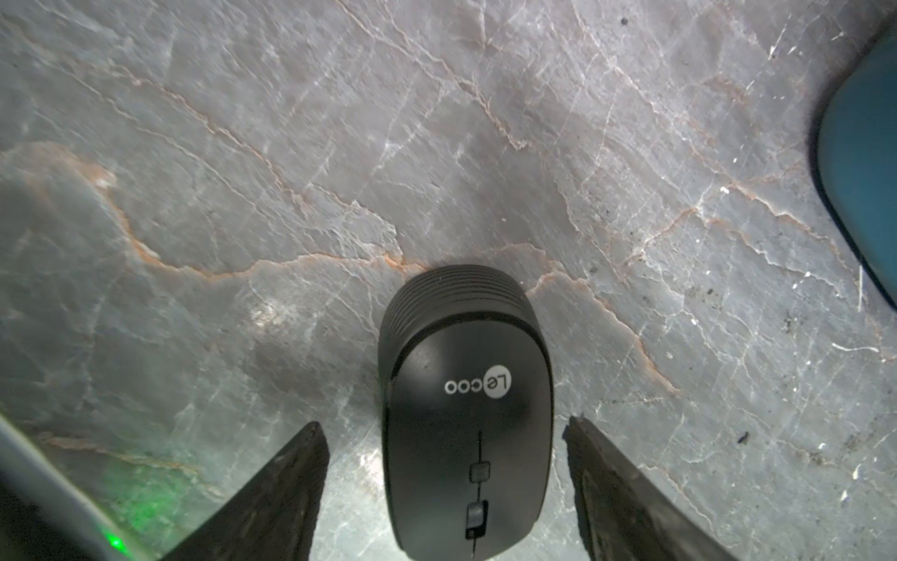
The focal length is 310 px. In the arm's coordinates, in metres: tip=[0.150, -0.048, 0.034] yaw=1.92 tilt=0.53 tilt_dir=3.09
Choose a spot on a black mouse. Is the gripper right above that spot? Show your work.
Black mouse: at (469, 422)
Spot straight below the gripper: (447, 443)
Offset right in the image ≈ 0.006 m
Offset up in the image ≈ 0.006 m
Image right, in the arm's axes = (cos(yaw), sin(yaw)) = (cos(1.92), sin(1.92)) = (-0.342, 0.940)
Image up, in the arm's axes = (-sin(yaw), cos(yaw)) = (-0.940, -0.342)
Move = offset right * image right + offset up * image up = 0.006 * (-0.342, 0.940) + 0.006 * (-0.940, -0.342) = (-0.008, 0.004) m
Target = tip + move = (0.150, -0.048) + (-0.008, 0.004) = (0.142, -0.044) m
Distance to move = sqrt((-0.008)^2 + 0.004^2) = 0.009 m
Lined up (within 0.02 m)? 0.009 < 0.02, so yes
